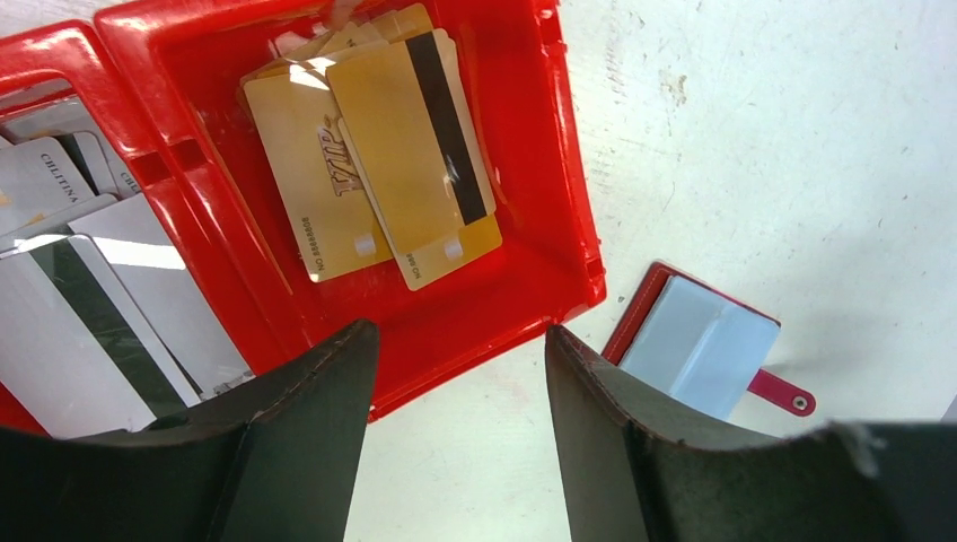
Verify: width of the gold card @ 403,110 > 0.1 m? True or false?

False.

